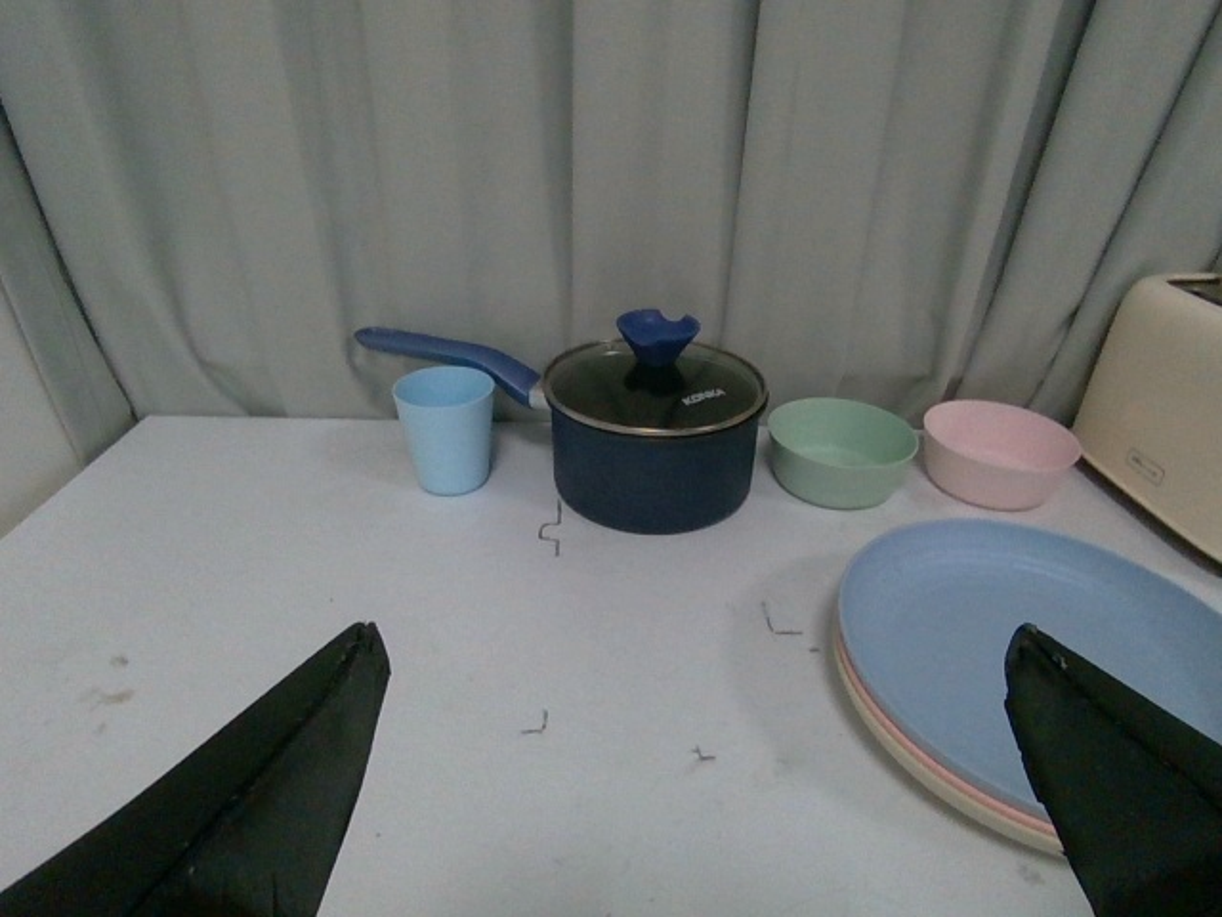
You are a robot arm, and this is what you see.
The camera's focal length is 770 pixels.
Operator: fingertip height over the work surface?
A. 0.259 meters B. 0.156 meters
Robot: A.
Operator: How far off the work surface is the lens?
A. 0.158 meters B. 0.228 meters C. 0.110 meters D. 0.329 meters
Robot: D.
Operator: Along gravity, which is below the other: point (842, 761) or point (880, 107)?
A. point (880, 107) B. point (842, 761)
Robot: B.
